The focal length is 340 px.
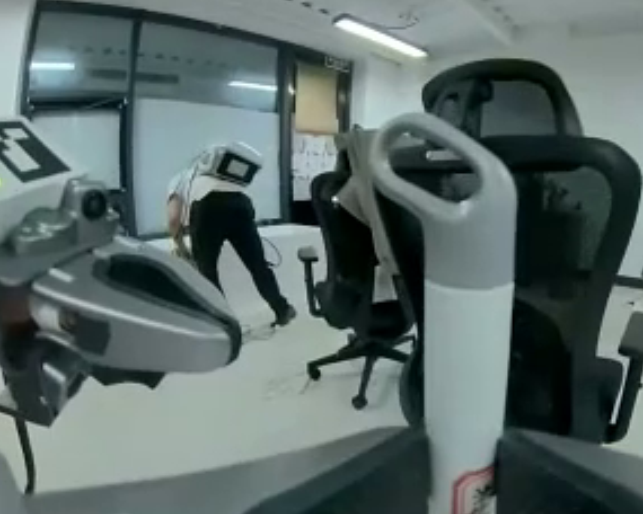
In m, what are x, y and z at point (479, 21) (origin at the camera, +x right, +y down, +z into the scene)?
(1.330, -2.344, 2.692)

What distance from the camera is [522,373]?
0.536 metres

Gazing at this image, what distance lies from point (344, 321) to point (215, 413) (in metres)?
0.709

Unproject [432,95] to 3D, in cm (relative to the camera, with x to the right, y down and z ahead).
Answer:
(18.3, -30.0, 57.1)

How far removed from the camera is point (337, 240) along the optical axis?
1.332 meters

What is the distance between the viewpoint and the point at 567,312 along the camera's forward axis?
439mm

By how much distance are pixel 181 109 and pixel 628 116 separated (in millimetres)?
4317

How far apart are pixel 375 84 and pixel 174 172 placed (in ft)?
8.426

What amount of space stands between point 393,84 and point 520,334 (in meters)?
4.494

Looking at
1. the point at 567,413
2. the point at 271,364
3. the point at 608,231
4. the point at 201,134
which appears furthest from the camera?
the point at 201,134

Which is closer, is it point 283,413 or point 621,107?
point 283,413

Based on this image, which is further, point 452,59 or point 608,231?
point 452,59

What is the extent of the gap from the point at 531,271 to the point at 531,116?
258mm

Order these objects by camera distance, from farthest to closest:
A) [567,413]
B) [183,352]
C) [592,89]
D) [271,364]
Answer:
[592,89]
[271,364]
[567,413]
[183,352]

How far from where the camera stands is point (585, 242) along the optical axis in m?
0.382

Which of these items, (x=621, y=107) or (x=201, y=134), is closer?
(x=621, y=107)

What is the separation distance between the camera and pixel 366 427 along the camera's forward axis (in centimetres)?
128.1

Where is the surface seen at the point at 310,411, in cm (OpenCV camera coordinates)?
(-7.7, 65.3, 144.1)

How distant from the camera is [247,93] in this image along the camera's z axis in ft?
12.165

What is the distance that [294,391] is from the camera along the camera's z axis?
5.294ft

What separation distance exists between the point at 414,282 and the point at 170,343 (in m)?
0.601

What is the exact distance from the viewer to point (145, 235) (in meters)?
3.369

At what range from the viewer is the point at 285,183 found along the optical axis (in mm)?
4072
